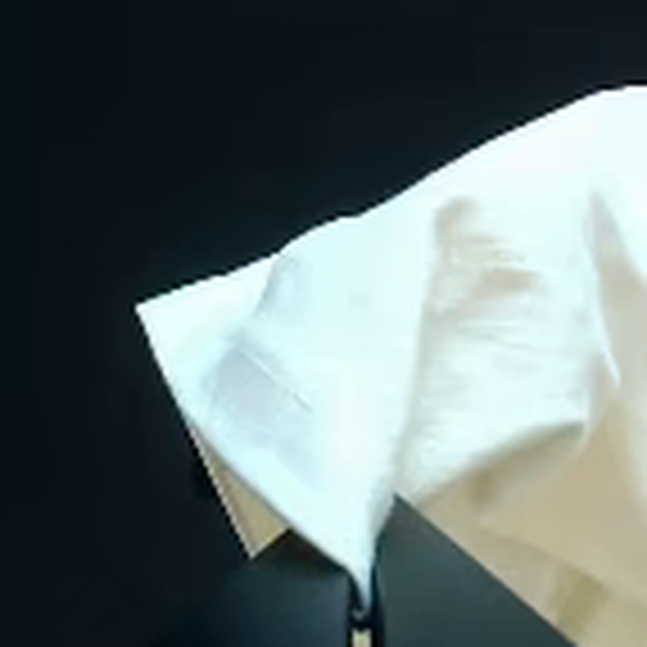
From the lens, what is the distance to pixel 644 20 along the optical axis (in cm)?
28.6

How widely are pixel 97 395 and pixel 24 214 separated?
2.08 inches

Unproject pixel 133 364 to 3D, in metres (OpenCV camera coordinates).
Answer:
(-0.052, 0.011, 0.298)

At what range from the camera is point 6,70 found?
294 millimetres

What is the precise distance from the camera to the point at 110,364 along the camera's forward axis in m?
0.297

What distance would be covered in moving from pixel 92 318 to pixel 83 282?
1.0cm

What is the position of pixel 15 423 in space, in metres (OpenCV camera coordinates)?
(-0.085, 0.028, 0.303)

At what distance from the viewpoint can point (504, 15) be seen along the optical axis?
28.7 cm

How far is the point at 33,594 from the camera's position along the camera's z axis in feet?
0.992

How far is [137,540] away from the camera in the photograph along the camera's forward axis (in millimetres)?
299

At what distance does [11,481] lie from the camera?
0.303m

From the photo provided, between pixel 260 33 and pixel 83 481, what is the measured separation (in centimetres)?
13.1

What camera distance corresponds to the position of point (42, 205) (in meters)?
0.297

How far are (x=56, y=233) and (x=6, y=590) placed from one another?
10.0 cm

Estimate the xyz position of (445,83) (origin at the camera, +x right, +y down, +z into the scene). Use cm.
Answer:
(3.2, -6.4, 28.8)

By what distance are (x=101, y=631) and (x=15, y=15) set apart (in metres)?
0.169

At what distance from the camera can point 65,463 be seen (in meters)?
0.303
